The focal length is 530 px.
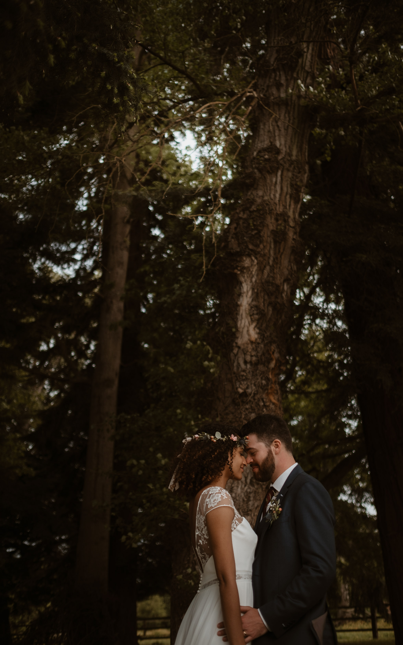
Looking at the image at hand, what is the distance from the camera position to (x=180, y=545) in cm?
626

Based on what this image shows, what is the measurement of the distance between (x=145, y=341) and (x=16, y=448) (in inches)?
252

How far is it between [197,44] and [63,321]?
24.2 ft

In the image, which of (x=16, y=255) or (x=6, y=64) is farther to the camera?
(x=16, y=255)

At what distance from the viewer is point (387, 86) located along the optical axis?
6234 millimetres

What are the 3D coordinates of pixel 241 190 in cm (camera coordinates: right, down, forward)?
(59, -197, 791)

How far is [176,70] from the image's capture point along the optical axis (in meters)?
6.89

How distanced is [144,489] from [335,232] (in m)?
4.62

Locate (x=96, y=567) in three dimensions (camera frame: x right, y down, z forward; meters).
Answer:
(-2.07, 4.81, 10.41)

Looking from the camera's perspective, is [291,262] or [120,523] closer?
[291,262]

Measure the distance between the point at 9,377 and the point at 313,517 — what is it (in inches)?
424

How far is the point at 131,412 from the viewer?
12180 mm

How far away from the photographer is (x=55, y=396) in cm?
1359

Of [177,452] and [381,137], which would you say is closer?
[177,452]

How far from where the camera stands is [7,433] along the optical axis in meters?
13.0

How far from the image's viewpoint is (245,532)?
10.1ft

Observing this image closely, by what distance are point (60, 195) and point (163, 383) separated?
10.2 feet

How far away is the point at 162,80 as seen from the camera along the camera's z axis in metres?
7.41

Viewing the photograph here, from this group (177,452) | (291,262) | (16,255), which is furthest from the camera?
(16,255)

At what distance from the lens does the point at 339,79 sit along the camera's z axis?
7.13 meters

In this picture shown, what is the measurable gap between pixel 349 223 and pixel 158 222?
21.4 ft

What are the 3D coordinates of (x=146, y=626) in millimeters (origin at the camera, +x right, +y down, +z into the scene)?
(-1744, 9655, 16844)

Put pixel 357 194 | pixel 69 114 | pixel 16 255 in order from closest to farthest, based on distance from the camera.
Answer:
pixel 69 114
pixel 357 194
pixel 16 255
